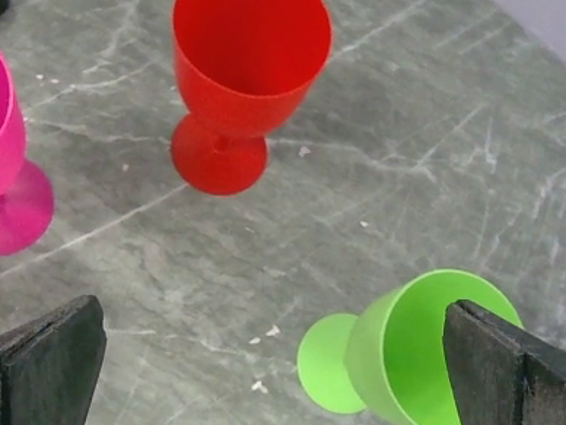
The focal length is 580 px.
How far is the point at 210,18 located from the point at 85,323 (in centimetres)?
24.0

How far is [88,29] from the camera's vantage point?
0.455m

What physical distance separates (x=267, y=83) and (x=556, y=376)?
1.021 ft

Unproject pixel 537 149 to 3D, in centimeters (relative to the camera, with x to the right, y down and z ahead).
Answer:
(23.5, -5.8, 52.6)

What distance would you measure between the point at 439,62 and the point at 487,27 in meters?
0.071

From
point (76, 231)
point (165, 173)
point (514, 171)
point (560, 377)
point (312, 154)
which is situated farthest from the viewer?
point (514, 171)

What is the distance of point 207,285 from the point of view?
1.387 ft

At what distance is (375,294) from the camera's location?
17.80 inches

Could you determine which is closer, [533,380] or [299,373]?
[533,380]

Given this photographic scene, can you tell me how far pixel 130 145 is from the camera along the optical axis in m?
0.438

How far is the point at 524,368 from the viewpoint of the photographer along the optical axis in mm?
99

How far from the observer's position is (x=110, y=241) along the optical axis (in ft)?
1.361

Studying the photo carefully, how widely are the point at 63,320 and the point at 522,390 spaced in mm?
93

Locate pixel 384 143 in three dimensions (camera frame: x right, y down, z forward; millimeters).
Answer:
(86, -58, 490)

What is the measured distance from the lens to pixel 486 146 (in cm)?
51.3

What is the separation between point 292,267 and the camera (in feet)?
1.449

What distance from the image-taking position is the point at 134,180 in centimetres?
43.1

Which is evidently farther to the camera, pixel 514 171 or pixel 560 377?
pixel 514 171

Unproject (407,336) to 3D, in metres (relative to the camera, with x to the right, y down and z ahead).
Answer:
(0.080, 0.080, 0.363)

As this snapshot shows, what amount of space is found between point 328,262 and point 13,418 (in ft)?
1.186

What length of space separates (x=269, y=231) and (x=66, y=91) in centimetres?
18.5

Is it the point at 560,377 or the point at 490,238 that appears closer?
the point at 560,377

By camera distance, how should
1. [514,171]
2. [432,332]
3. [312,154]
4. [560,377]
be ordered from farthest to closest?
[514,171] > [312,154] > [432,332] > [560,377]
